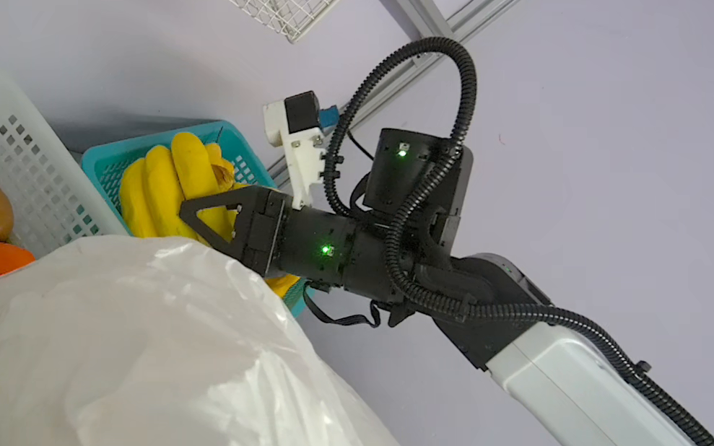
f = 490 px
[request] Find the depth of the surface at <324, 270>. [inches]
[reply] Looks like 15.7 in.
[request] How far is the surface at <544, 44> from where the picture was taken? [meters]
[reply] Maybe 0.752 m.
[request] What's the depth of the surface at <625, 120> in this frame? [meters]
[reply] Estimated at 0.708 m.
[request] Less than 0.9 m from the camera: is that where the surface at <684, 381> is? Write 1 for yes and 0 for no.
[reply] 1
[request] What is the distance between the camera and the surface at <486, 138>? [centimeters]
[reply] Approximately 76.9 cm.
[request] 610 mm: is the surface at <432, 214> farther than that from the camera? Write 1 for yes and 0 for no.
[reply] 0
